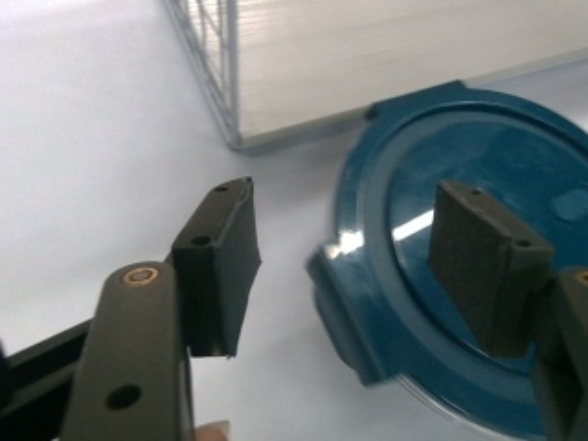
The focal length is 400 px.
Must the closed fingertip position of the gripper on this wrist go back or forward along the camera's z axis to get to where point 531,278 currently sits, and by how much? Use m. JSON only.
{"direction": "back", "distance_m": 0.037}

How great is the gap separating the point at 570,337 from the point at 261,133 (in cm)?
18.8

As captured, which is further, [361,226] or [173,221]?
[173,221]

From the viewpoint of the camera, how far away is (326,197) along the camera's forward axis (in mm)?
227

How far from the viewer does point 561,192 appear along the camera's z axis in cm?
16.2

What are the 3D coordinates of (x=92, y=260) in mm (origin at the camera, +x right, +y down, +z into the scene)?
(-96, 19, 196)

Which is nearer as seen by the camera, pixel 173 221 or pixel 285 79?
pixel 173 221

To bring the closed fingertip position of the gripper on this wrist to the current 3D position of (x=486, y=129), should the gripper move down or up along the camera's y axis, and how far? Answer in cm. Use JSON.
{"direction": "up", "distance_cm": 4.8}

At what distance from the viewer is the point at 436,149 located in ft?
0.541

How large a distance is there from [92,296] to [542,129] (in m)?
0.223

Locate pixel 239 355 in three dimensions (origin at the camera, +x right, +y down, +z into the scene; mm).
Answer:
(-25, 62, 184)

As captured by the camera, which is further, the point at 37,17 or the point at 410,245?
the point at 37,17

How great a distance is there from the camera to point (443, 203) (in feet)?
0.340

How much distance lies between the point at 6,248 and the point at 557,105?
1.172 feet

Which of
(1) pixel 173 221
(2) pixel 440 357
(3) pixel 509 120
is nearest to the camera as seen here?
(2) pixel 440 357

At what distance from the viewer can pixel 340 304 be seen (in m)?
0.135

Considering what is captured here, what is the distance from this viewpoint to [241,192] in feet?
0.341

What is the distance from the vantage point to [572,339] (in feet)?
0.199

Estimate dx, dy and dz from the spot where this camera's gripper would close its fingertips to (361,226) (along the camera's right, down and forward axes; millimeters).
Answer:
(8, -5, 33)

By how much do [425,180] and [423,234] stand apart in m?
0.024

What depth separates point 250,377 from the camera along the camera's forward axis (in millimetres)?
180

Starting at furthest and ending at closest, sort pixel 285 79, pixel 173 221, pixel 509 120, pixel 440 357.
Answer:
pixel 285 79, pixel 173 221, pixel 509 120, pixel 440 357

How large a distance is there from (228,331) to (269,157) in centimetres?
16.1

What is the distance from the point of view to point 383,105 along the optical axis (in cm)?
17.4

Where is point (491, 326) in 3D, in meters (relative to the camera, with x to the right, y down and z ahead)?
(0.042, 0.022, 0.081)

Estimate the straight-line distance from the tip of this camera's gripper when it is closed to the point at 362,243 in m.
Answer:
0.031

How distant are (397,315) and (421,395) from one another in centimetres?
2.6
